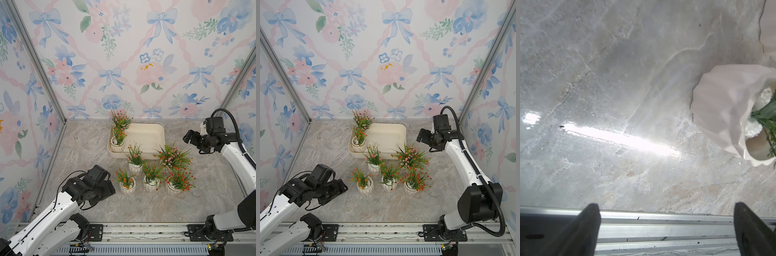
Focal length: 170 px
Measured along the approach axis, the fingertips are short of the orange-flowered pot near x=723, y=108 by eight centimetres.
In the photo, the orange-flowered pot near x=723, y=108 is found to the right of the gripper.
